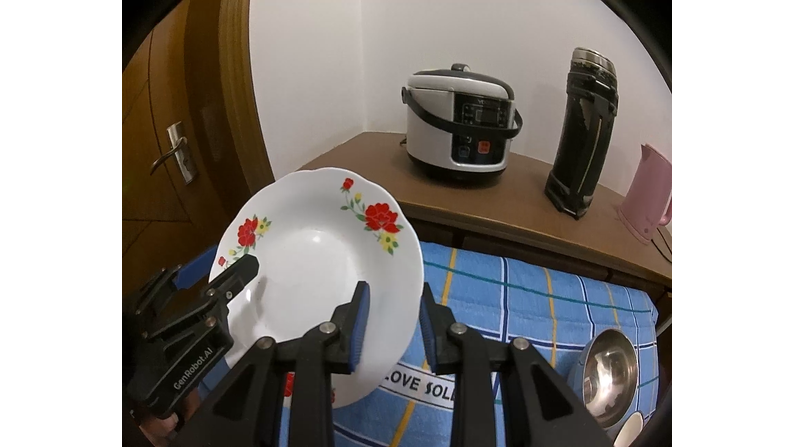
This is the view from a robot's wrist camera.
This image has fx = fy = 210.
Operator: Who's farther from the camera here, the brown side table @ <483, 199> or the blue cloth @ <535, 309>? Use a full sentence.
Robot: Comparing the blue cloth @ <535, 309> and the brown side table @ <483, 199>, the more distant object is the brown side table.
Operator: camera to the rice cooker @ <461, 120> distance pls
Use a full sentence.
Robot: By my estimate, the rice cooker @ <461, 120> is 27 centimeters from the camera.
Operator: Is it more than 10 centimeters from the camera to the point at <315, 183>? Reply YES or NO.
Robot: YES
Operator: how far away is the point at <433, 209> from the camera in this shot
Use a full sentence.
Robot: The camera sees the point at <433, 209> at a depth of 31 centimeters.
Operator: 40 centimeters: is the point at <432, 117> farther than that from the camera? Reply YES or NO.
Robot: NO
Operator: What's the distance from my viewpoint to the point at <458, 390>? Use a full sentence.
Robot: From where the picture was taken, the point at <458, 390> is about 5 centimeters away.
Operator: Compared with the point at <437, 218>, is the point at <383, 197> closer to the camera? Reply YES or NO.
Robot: YES
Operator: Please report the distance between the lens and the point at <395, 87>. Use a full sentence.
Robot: The scene depth at the point at <395, 87> is 54 centimeters.
